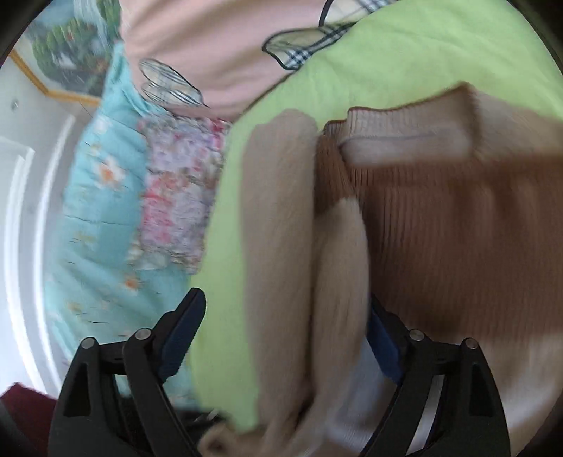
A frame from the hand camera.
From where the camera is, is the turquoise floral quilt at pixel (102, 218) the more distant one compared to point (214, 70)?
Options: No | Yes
Yes
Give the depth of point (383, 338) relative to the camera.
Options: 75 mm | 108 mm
75 mm
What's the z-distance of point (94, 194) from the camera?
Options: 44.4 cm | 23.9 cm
44.4 cm
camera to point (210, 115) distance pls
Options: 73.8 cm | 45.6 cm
45.6 cm
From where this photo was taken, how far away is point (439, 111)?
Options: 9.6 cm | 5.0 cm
9.6 cm
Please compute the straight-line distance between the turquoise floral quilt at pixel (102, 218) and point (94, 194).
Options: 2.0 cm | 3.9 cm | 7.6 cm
7.6 cm
